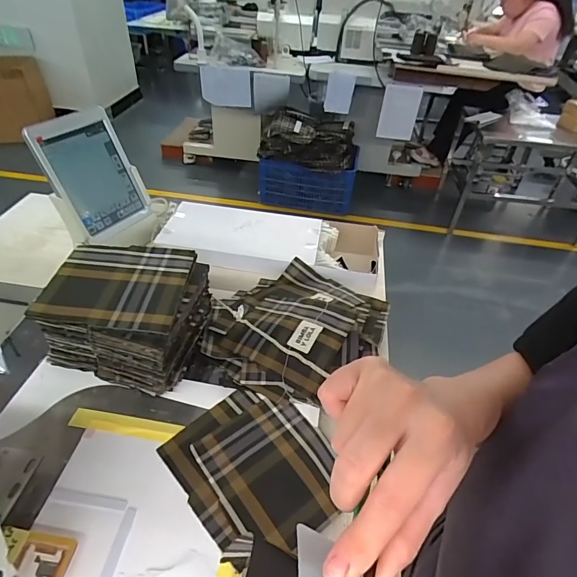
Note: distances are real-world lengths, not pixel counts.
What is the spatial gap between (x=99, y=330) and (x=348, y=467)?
14.56 inches

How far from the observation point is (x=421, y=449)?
0.606 feet

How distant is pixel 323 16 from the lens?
7.823 ft

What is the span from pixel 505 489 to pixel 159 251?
0.479 meters

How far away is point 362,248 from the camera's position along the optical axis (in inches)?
31.64

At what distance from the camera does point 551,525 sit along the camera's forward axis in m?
0.217

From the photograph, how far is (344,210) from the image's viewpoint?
249.1 cm

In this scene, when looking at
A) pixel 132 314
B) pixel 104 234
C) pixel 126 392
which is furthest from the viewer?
pixel 104 234

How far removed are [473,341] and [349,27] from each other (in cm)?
198.2

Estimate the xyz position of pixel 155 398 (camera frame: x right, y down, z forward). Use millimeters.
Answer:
(-175, 145, 522)

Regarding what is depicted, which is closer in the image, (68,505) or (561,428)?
(561,428)

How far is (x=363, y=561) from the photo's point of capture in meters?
0.172

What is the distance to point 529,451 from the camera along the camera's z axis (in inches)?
9.63

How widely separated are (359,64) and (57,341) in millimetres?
2498

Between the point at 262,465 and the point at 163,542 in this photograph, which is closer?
the point at 163,542

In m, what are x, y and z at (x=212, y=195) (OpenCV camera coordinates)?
(-0.494, -0.600, 2.571)

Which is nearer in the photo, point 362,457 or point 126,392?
point 362,457

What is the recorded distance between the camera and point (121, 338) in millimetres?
461

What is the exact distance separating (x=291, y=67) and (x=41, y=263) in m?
2.123

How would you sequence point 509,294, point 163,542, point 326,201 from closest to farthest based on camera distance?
1. point 163,542
2. point 509,294
3. point 326,201

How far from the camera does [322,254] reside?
29.47 inches

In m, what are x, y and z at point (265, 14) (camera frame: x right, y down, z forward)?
(-0.136, -1.595, 2.314)

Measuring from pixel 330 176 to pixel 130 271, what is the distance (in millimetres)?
1892
